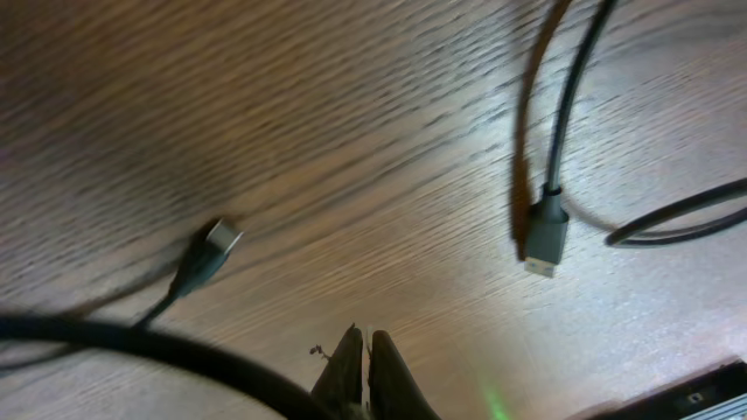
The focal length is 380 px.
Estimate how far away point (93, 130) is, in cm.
9.3
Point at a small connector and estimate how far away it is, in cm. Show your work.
Position in the image: (549, 216)
Edge pixels: (529, 228), (565, 235)
Apparent size = sqrt((565 - 529)**2 + (235 - 228)**2) = 37 px
Physical size ~ 1.3 cm
Distance = focal length * physical size / apparent size = 380 * 1.3 / 37 = 13.4 cm
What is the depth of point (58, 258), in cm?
11.3
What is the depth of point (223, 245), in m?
0.12
